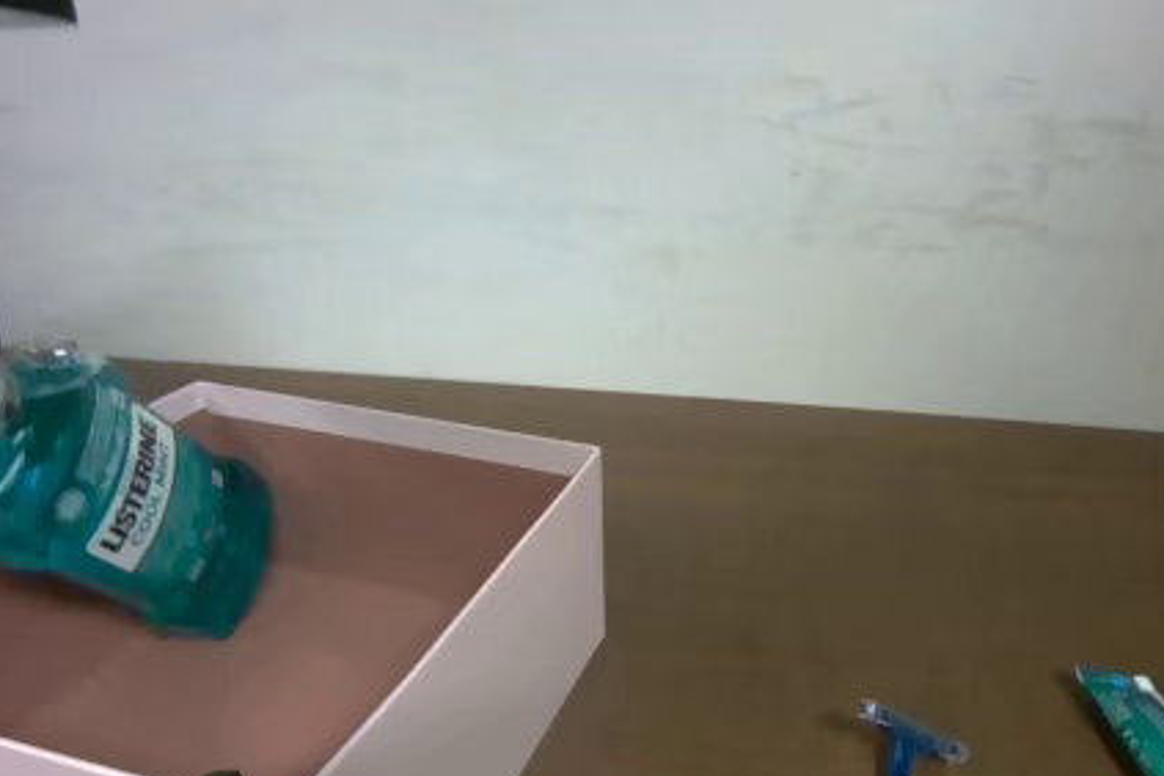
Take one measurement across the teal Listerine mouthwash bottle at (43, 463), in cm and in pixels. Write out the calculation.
Real size ≈ 7.3 cm
Opposite edges: (5, 564), (85, 353)
Size in pixels = √((85 - 5)² + (564 - 353)²) = 226 px
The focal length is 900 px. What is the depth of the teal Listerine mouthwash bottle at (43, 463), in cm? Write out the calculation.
Depth = focal length × real size / size in pixels = 900 × 7.3 / 226 = 29.1 cm
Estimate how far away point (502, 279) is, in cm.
60.5
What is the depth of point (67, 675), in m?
0.325
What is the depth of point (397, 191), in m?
0.582
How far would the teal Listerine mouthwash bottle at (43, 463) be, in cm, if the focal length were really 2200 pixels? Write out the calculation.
Depth = focal length × real size / size in pixels = 2200 × 7.3 / 226 = 71.1 cm
